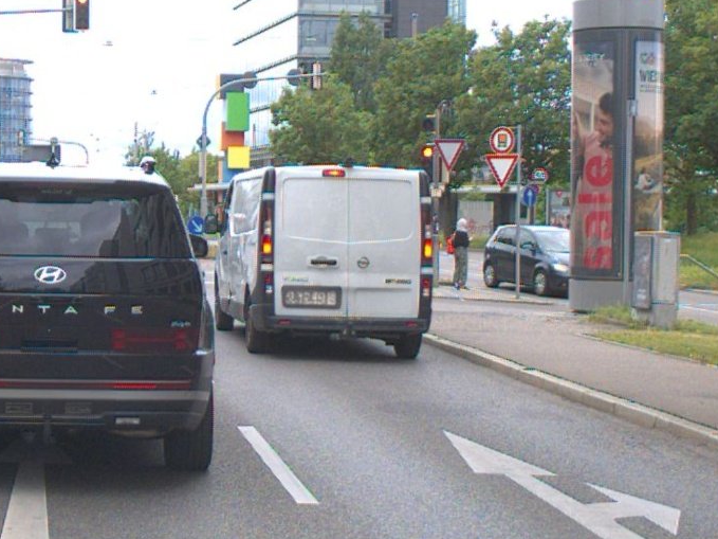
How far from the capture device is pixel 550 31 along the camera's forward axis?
246 ft

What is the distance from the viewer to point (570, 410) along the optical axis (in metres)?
13.7

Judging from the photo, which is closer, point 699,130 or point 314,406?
point 314,406

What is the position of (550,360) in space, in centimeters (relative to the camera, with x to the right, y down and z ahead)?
(181, 83, 1687)

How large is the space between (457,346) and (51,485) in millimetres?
10348

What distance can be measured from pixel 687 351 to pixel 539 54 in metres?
57.3

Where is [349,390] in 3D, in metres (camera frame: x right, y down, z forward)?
(-0.09, 0.97, 14.52)

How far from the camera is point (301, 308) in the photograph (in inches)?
687

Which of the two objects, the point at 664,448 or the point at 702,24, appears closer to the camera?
the point at 664,448

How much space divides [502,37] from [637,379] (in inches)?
2375

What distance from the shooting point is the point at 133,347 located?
8722 mm

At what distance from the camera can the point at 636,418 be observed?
13.2 meters

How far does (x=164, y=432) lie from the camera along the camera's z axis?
895 cm

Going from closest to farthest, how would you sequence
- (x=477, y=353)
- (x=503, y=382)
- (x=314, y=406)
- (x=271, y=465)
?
(x=271, y=465) < (x=314, y=406) < (x=503, y=382) < (x=477, y=353)

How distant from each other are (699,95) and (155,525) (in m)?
54.1

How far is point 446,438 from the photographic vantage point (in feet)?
37.8

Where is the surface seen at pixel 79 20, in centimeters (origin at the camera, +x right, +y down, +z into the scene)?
(-671, -573, 4067)

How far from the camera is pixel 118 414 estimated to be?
8.68 meters

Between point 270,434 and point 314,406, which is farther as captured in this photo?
point 314,406

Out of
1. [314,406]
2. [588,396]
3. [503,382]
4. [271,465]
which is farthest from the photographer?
[503,382]

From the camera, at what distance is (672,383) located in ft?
48.3

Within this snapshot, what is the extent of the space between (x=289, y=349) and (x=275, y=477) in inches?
334

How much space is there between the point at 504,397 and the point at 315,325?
3329mm
